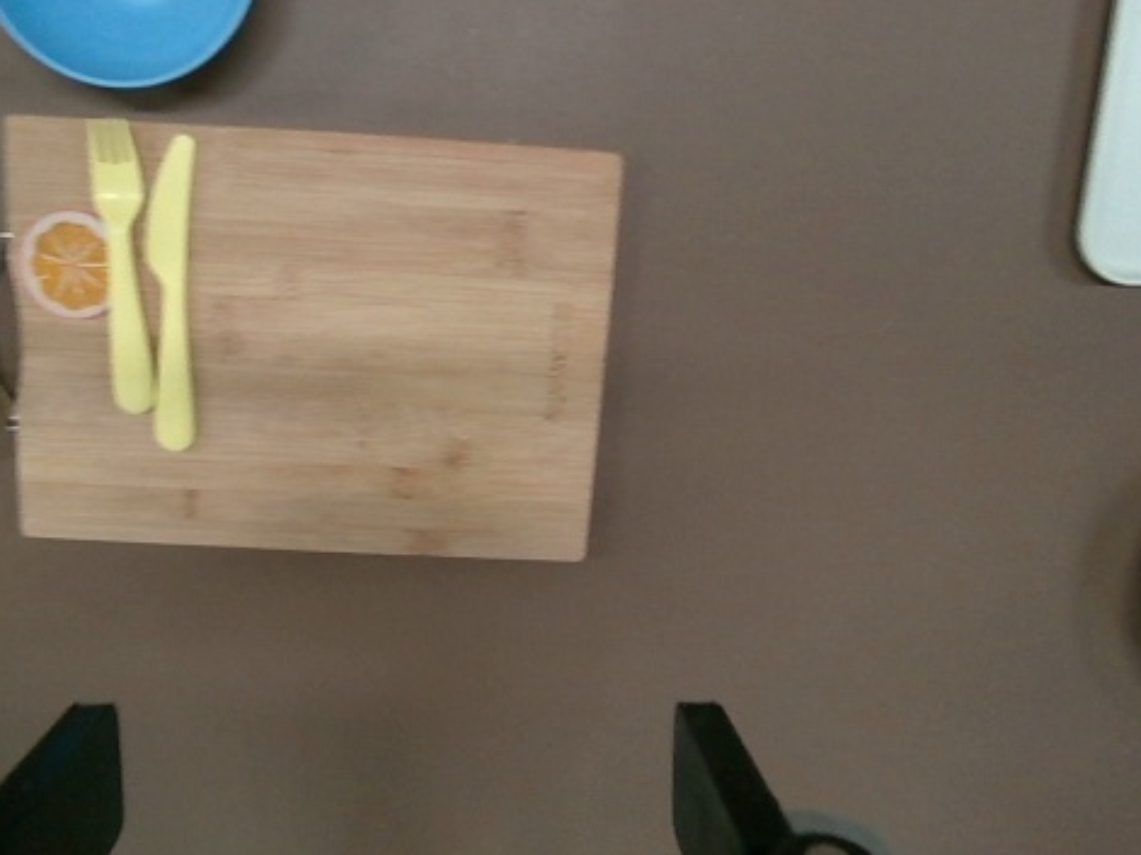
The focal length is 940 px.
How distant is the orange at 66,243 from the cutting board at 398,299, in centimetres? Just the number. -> 17.9
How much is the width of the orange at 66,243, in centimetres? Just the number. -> 4.6
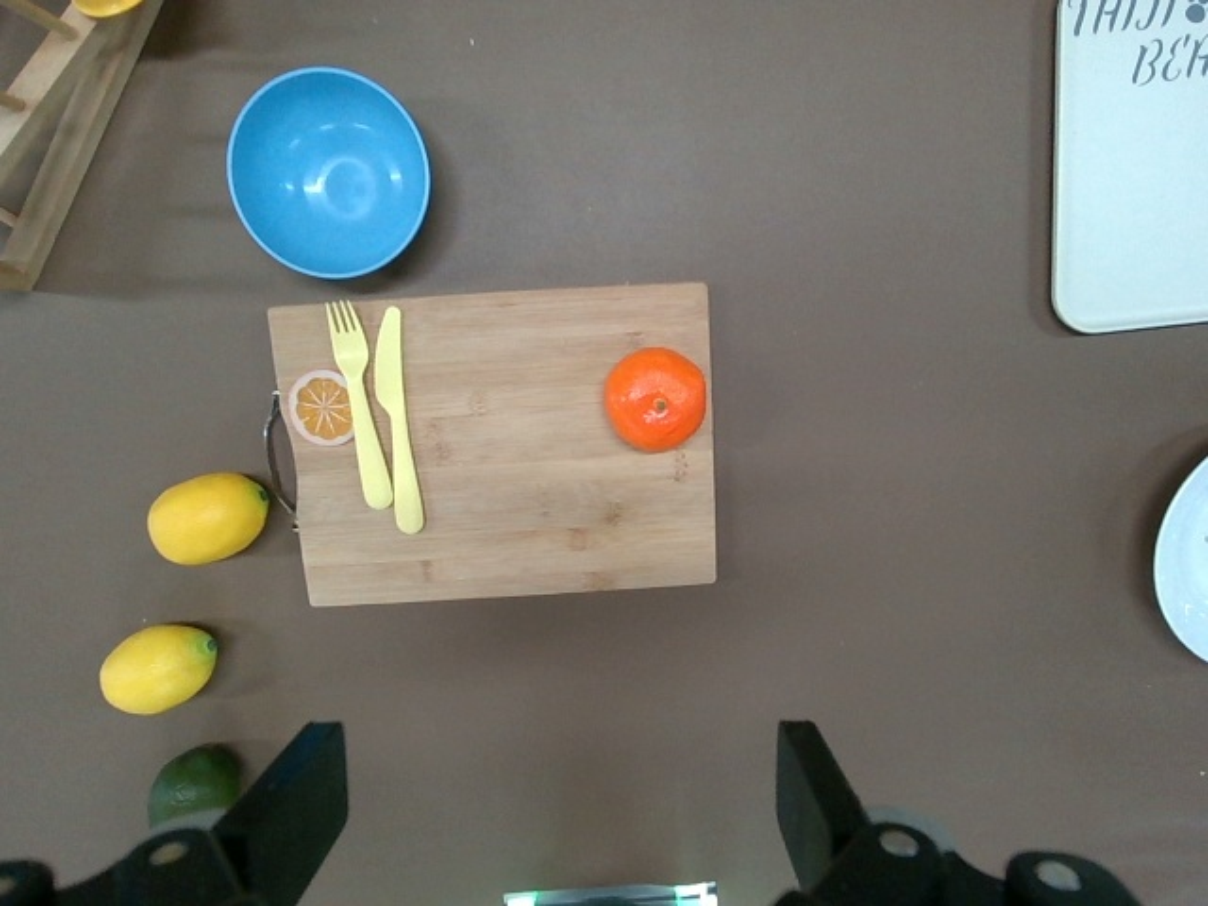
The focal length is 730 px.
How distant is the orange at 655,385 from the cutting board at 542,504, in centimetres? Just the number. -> 13.8
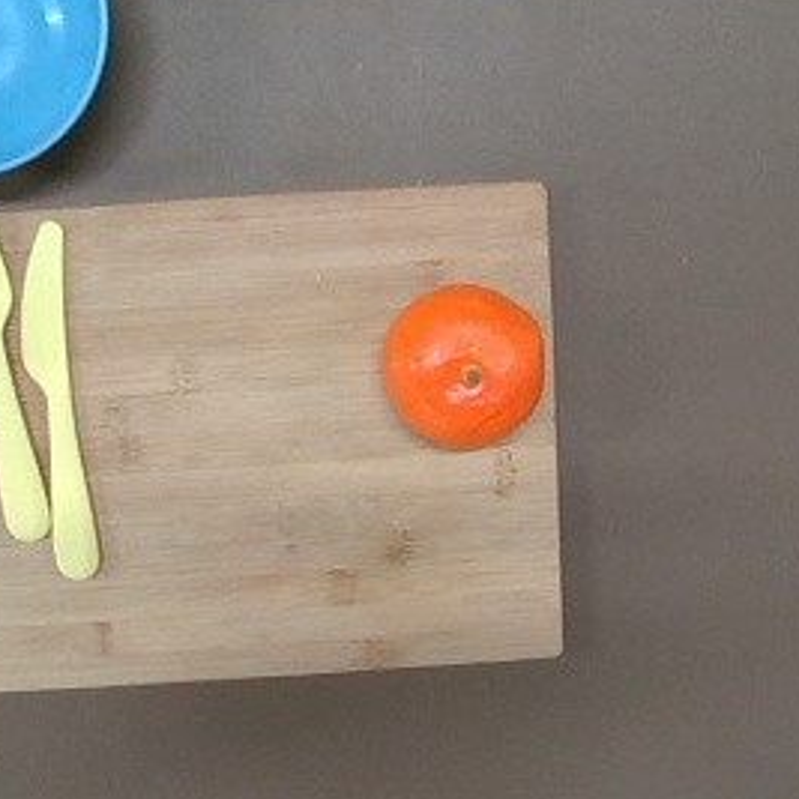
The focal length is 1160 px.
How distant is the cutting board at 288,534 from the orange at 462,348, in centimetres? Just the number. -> 13.6
